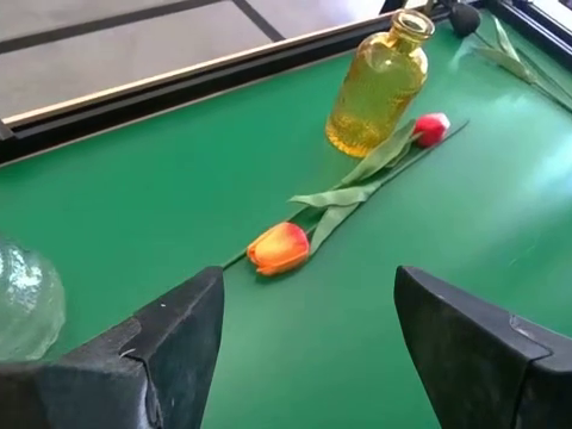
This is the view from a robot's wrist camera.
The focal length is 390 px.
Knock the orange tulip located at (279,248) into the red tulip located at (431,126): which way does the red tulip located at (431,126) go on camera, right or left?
Right.

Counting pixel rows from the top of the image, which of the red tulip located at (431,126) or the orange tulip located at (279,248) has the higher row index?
The orange tulip.

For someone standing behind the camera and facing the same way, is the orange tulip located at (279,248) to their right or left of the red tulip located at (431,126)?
Left.

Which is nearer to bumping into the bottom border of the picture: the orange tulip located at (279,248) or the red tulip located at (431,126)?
The orange tulip.

